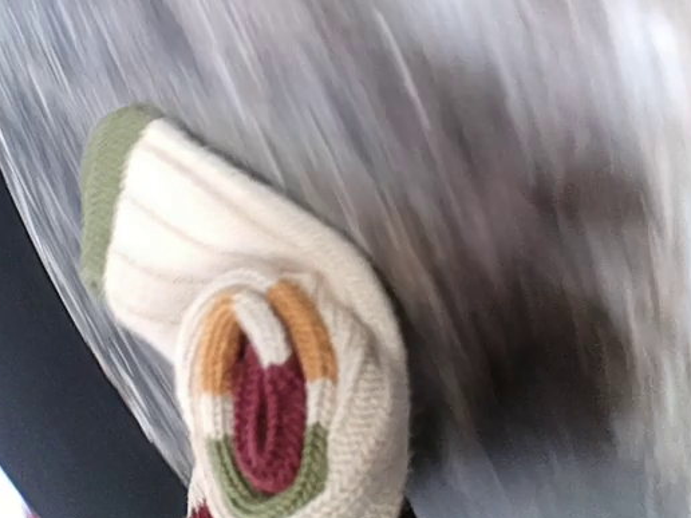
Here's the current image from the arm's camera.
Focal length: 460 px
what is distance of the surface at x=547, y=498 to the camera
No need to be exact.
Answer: 8 cm
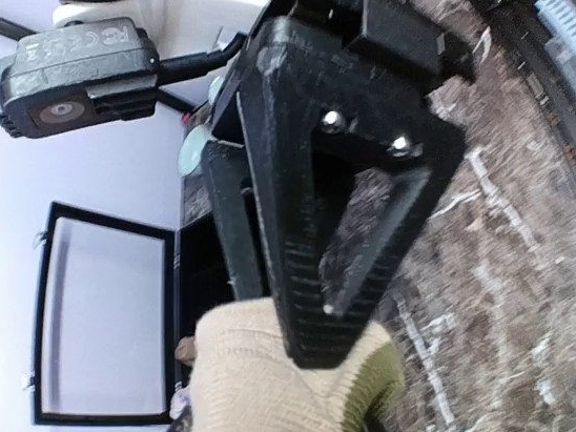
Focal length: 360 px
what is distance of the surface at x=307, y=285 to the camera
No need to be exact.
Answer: 9 cm
